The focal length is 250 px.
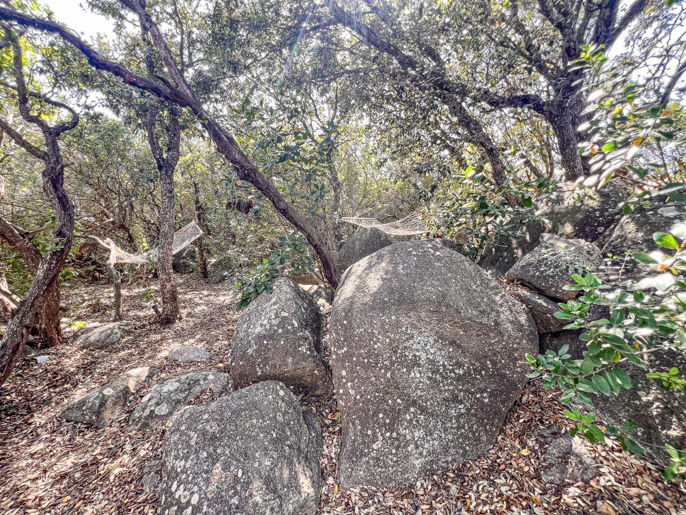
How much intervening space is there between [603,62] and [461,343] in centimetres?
200

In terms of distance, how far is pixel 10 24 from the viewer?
2.49m

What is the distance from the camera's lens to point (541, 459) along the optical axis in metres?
1.71

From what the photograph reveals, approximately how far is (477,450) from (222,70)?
6096 millimetres

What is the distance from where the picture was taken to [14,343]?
273 cm

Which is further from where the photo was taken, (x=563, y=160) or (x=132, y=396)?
(x=563, y=160)

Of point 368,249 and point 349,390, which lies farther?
point 368,249

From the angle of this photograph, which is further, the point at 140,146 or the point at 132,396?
the point at 140,146

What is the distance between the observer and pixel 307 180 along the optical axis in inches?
145

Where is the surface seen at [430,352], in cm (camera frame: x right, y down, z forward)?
(71, 76, 202)

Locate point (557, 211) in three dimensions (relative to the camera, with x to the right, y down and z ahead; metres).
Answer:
(2.45, -0.53, 2.85)

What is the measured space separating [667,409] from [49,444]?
4721 millimetres

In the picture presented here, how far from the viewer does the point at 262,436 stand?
1883mm

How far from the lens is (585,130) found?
357cm

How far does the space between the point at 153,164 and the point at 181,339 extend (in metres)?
5.70

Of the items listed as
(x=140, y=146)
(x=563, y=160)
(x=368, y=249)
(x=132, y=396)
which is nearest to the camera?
(x=132, y=396)

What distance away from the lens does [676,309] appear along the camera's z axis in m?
0.86

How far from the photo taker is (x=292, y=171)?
4344 mm

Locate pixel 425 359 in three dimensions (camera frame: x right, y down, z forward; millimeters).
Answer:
(657, 819, 2002)

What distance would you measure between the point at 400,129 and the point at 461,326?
351cm

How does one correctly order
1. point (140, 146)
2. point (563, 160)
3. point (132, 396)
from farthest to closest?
point (140, 146) → point (563, 160) → point (132, 396)

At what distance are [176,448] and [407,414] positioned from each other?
1724 millimetres

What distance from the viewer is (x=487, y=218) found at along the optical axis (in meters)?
3.13
